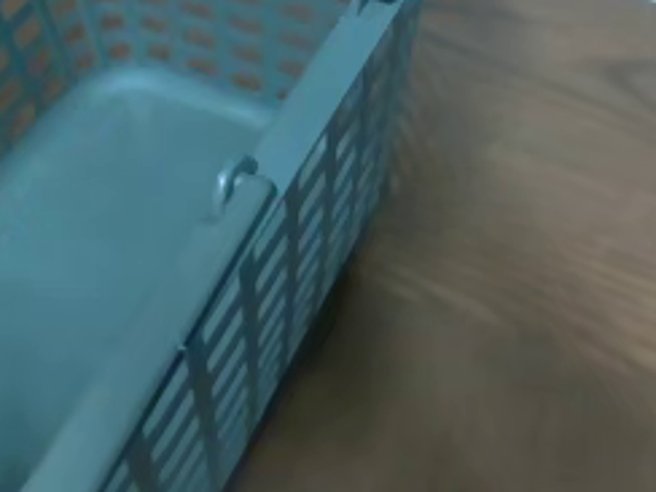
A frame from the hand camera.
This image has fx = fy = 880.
Quick one: the spot at pixel (587, 366) or the spot at pixel (264, 264), which is farther out from the camera?

the spot at pixel (587, 366)

distance from the spot at pixel (385, 294) to the spot at pixel (598, 372) in inches?

5.4 inches

What's the straight distance from the spot at pixel (22, 227) over to the spot at pixel (549, 229) in inches?

13.2 inches

If I'm looking through this camera, how far away is the spot at pixel (22, 227) in inches?

21.6 inches

Am I right that the spot at pixel (76, 434) is closer to the camera than the spot at pixel (598, 372), or not? True or false?

true

What's the range from the camera to the spot at pixel (549, 229) in inches?

22.6 inches

Is the spot at pixel (385, 294) more than 10 inches from where the picture was taken? True or false?

true

